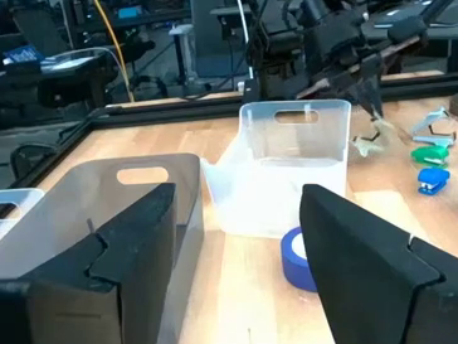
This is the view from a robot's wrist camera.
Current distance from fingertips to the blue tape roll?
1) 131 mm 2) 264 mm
2

